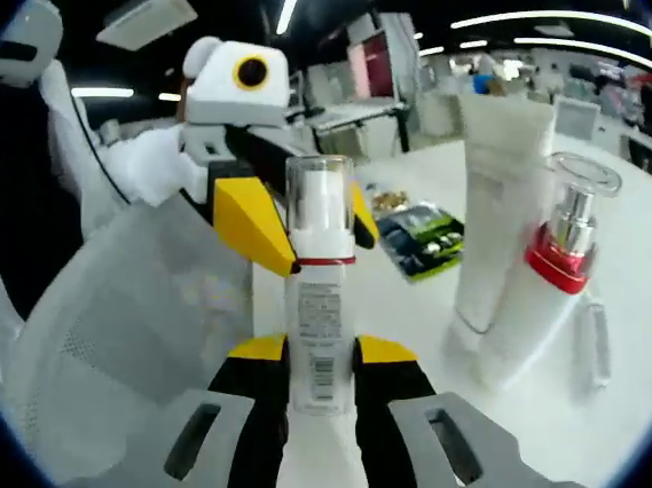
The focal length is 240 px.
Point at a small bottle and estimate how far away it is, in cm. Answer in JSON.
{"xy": [321, 215], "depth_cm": 8.9}
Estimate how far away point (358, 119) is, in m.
0.619
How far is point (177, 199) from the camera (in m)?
0.275
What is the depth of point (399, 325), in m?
0.206
